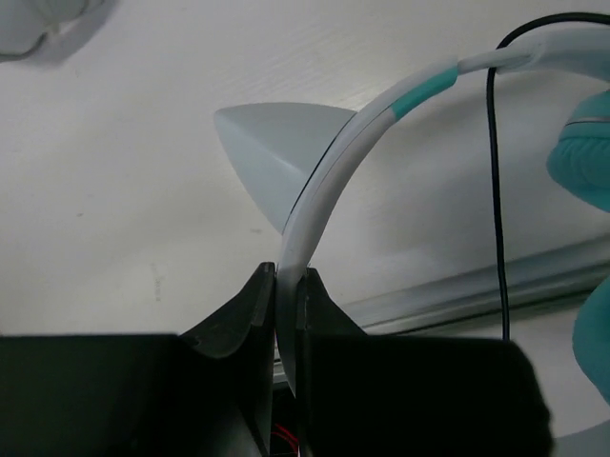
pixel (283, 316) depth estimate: 0.117m
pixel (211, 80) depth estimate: 0.290m
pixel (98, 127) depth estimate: 0.333m
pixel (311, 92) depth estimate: 0.271m
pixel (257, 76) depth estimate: 0.279m
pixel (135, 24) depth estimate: 0.296m
